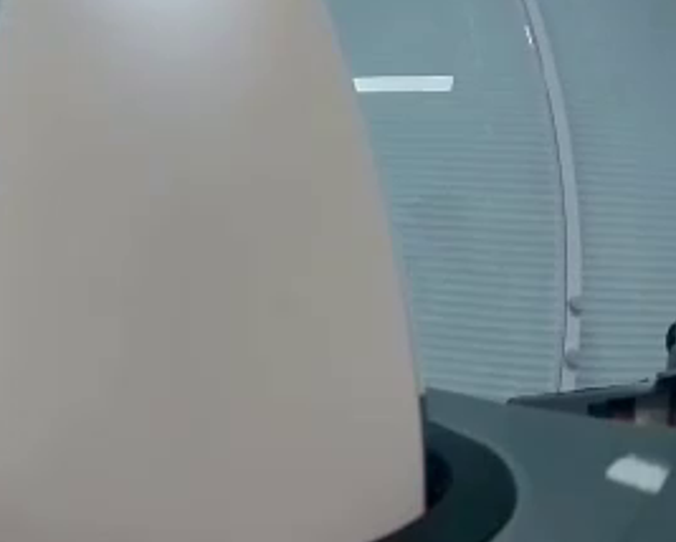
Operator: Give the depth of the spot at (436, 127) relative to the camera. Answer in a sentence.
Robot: Seen from the camera, the spot at (436, 127) lies at a depth of 92.1 centimetres.
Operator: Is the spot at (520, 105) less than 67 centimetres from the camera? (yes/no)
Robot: no
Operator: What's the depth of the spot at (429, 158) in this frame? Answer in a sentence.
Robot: Looking through the camera, the spot at (429, 158) is about 91.2 centimetres away.
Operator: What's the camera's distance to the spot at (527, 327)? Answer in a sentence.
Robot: The spot at (527, 327) has a depth from the camera of 84.9 centimetres.
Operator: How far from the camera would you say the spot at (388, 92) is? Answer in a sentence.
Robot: The camera is separated from the spot at (388, 92) by 94.1 centimetres.
